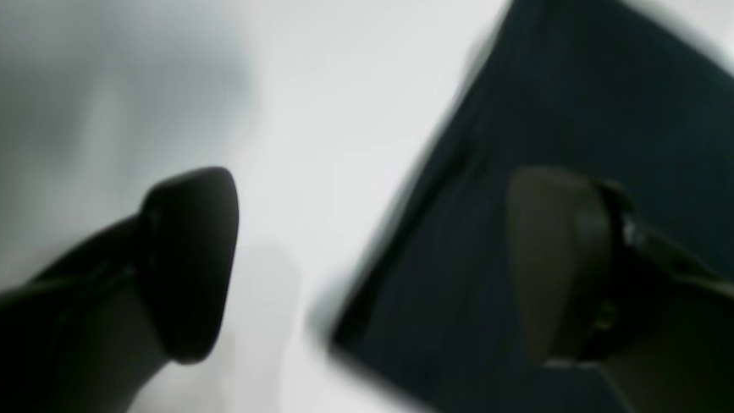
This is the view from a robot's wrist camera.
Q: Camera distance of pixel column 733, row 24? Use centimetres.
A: Roughly 33.2 cm.
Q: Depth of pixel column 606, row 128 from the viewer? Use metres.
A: Somewhere near 0.256 m.
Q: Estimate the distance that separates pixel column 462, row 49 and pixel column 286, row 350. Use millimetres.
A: I get 197 mm.
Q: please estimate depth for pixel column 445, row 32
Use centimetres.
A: 27.7 cm, roughly.
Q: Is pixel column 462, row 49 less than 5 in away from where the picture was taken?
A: no
